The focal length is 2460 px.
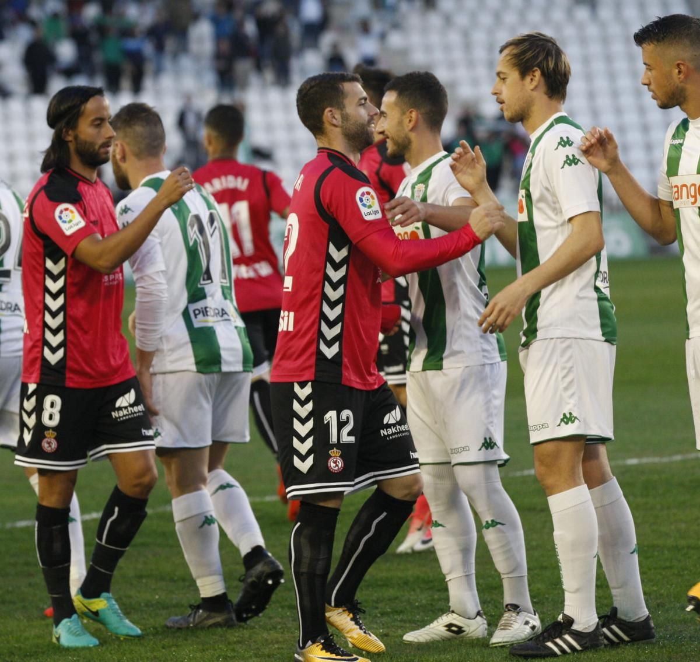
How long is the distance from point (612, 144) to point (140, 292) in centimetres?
263

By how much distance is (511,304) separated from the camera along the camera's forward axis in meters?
8.81

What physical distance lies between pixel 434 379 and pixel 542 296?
101 cm

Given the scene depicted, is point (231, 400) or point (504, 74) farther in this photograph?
point (231, 400)

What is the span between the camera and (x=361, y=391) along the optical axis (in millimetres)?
9320

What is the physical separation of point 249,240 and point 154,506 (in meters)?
1.98

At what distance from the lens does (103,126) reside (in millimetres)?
10773

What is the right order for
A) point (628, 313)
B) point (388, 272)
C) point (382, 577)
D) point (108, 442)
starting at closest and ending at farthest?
point (388, 272)
point (108, 442)
point (382, 577)
point (628, 313)

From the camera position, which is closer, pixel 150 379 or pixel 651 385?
pixel 150 379

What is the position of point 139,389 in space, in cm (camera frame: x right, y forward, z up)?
(-92, 1079, -26)

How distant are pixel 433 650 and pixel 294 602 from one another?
2.35m

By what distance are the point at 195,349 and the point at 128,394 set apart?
2.59 feet

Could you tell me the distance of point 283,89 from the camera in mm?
59187

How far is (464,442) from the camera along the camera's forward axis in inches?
394

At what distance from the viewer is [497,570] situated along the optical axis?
11.1 meters

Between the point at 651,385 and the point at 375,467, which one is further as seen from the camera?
the point at 651,385

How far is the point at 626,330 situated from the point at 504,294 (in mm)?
25705

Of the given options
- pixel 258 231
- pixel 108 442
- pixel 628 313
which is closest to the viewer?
pixel 108 442

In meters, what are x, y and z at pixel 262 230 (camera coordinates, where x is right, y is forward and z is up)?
(-0.58, 16.28, 0.67)

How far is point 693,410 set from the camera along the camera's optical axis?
8852mm

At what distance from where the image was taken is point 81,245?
10.1 meters

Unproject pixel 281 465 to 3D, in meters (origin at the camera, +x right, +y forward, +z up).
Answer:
(-0.26, 9.23, -0.50)

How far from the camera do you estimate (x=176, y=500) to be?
37.0 feet
